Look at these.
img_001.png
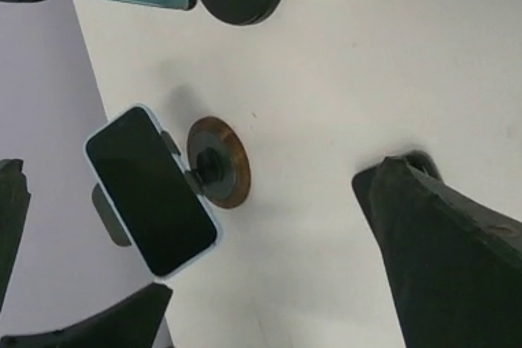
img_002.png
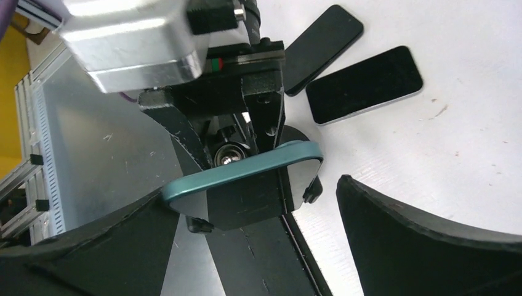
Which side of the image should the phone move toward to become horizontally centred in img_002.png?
left
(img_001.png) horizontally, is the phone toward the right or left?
left
